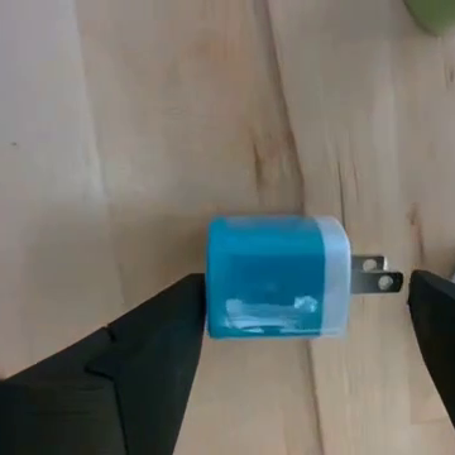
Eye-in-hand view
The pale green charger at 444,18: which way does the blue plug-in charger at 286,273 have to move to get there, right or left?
right
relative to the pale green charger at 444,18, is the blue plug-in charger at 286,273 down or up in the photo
down
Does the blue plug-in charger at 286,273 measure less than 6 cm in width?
yes
